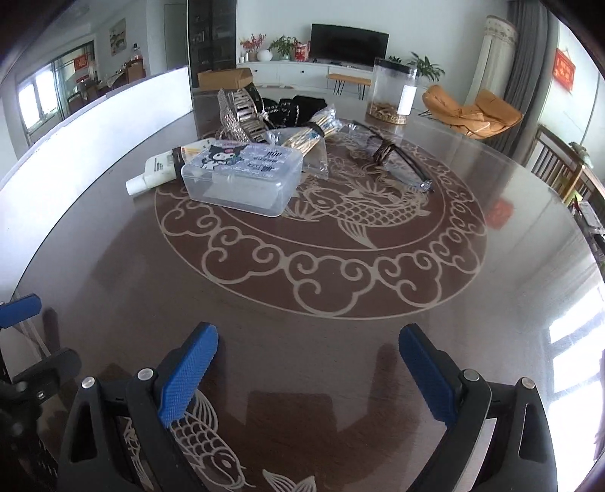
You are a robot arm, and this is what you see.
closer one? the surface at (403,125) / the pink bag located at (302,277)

The camera can't see the pink bag from here.

